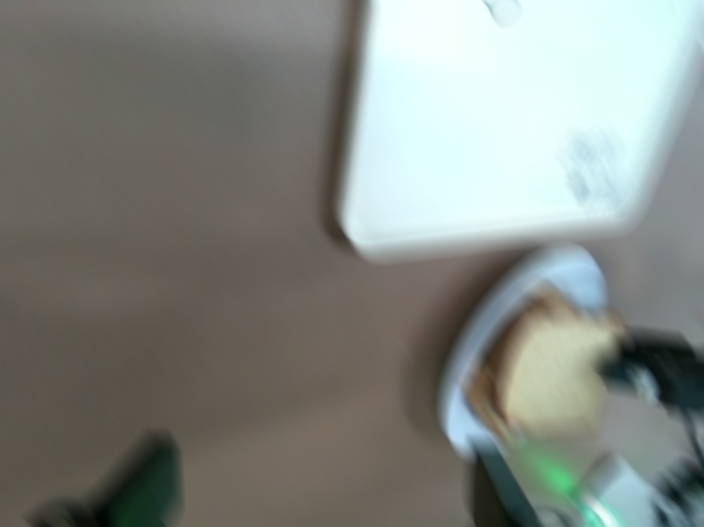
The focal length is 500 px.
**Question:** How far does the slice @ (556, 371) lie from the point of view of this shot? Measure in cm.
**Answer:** 42.5 centimeters

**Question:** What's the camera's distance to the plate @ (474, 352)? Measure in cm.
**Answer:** 41.8 centimeters

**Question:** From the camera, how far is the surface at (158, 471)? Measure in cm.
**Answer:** 13.5 centimeters

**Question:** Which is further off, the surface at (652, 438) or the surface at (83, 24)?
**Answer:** the surface at (652, 438)

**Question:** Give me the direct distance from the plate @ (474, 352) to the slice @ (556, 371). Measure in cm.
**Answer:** 7.6 centimeters

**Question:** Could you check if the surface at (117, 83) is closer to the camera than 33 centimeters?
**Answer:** yep

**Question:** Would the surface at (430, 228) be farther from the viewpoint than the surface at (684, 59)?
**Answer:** nope

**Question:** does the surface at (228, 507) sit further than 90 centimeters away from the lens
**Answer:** nope

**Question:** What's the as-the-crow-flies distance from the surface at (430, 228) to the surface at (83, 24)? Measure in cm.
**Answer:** 24.3 centimeters

